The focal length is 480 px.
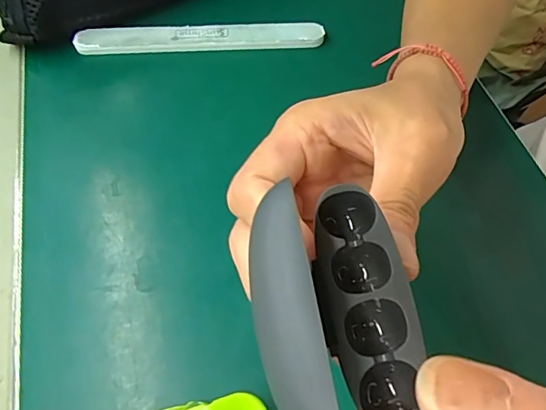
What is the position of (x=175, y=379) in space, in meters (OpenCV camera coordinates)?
(-0.044, 0.079, 0.237)

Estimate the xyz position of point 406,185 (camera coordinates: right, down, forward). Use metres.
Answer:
(0.048, -0.007, 0.167)

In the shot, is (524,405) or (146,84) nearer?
(524,405)

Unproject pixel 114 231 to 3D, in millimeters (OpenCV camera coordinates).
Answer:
(-86, 13, 274)

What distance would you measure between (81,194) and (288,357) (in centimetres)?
20.8

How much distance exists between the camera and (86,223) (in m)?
0.280

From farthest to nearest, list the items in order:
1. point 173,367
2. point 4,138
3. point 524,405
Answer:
1. point 4,138
2. point 173,367
3. point 524,405

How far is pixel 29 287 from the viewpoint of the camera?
26.2 cm

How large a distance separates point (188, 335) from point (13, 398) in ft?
0.256

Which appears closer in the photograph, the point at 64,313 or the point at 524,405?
the point at 524,405

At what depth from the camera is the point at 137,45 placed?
336mm

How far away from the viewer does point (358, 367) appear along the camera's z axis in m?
0.129

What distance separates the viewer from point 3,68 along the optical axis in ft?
1.111

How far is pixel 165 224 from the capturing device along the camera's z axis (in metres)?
0.276

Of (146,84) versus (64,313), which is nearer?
(64,313)

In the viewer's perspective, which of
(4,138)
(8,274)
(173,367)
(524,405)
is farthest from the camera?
(4,138)

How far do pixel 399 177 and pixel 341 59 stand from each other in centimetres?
19.0

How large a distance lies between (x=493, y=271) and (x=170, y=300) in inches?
8.28

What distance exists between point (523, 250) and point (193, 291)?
0.708 ft

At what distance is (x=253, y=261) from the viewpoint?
130mm

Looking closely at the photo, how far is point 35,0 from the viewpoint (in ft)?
1.014

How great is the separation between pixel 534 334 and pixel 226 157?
22.6cm

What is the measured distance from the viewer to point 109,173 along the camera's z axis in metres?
0.294
